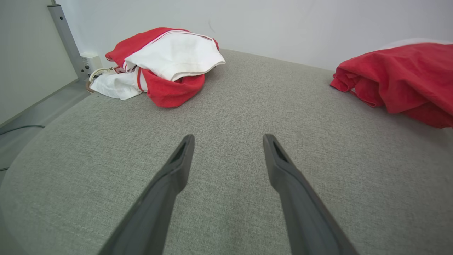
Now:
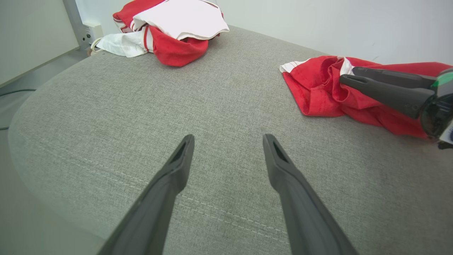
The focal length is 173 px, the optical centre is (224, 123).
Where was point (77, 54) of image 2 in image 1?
[77, 85]
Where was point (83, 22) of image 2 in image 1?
[81, 54]
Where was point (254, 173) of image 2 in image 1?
[266, 232]
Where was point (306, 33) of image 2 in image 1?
[303, 49]
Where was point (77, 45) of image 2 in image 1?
[76, 77]
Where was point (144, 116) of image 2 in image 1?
[140, 170]
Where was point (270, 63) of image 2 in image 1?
[271, 91]
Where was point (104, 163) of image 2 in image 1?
[98, 232]
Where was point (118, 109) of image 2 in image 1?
[112, 165]
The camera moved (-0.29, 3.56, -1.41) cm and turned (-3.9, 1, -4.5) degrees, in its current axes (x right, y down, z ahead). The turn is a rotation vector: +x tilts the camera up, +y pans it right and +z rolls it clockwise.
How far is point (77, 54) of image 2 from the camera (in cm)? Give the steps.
Same point in image 1: (77, 85)
Lens distortion: too large to triangulate
Depth by eye: about 68.7 cm
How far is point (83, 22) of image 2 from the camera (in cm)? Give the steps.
Same point in image 1: (81, 54)
Lens distortion: too large to triangulate
Depth by eye: about 67.9 cm
